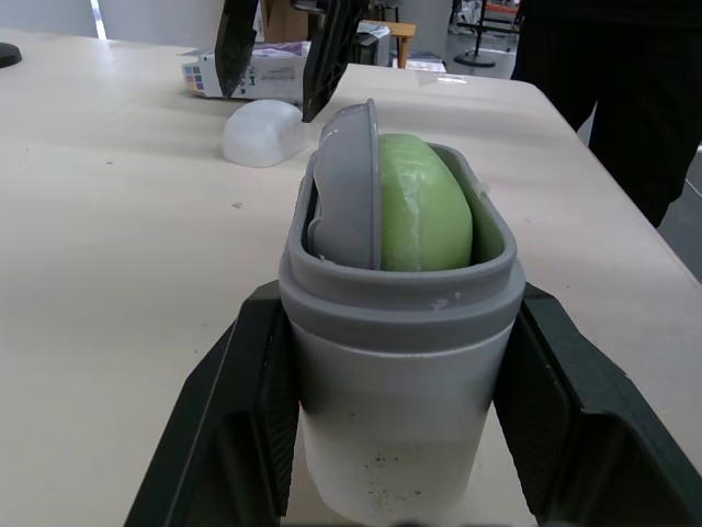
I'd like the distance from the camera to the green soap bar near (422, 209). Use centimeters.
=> 7.1 cm
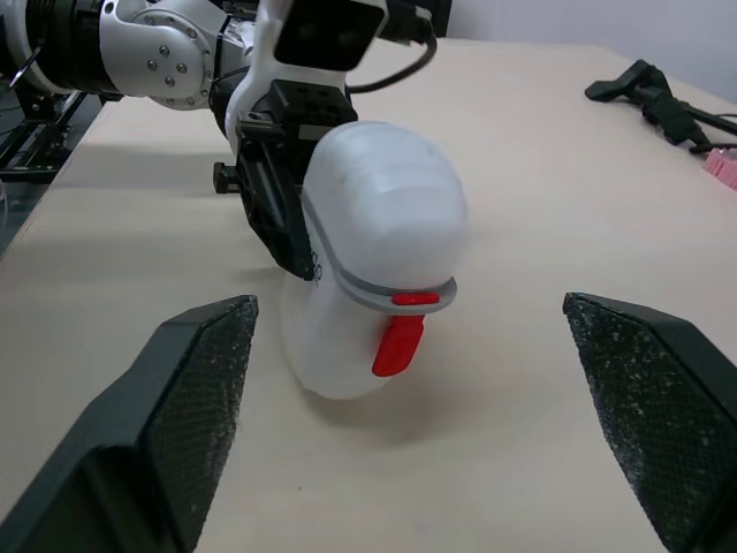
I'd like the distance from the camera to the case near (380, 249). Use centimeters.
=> 13.5 cm
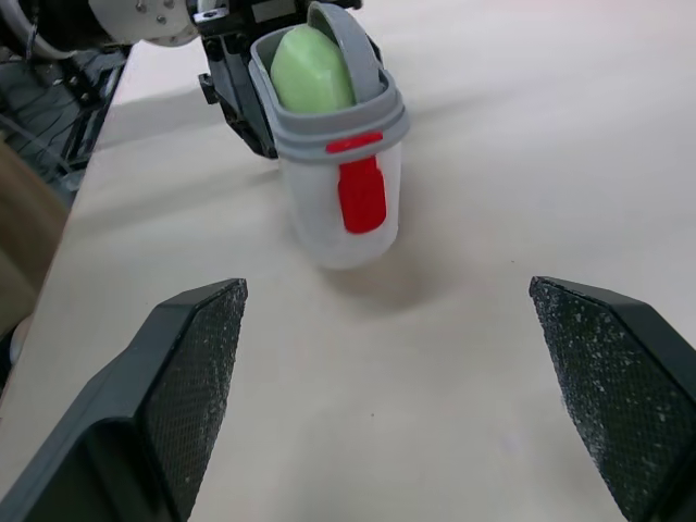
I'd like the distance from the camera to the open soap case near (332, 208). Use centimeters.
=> 16.6 cm
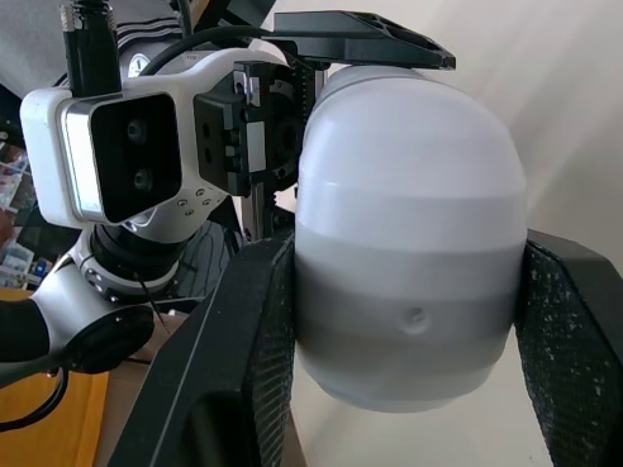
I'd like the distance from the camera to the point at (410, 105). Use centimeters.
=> 8.4 cm
